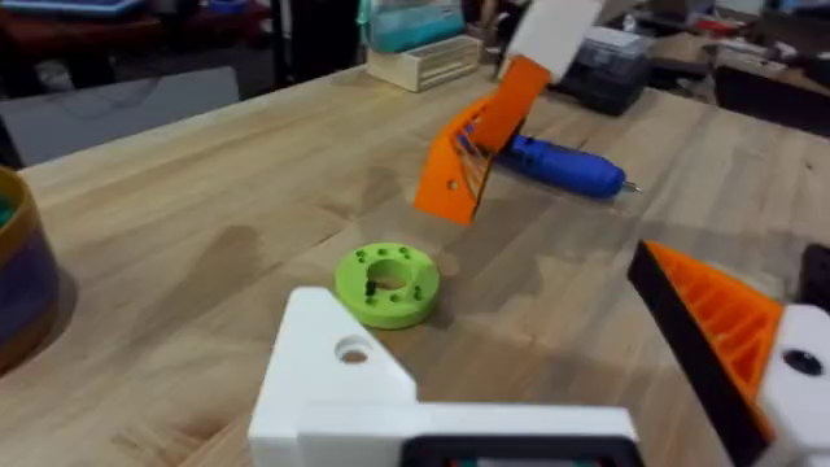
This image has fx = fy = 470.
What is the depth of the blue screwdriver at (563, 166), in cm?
52.7
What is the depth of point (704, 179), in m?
0.617
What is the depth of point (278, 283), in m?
0.403
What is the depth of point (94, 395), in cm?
30.9
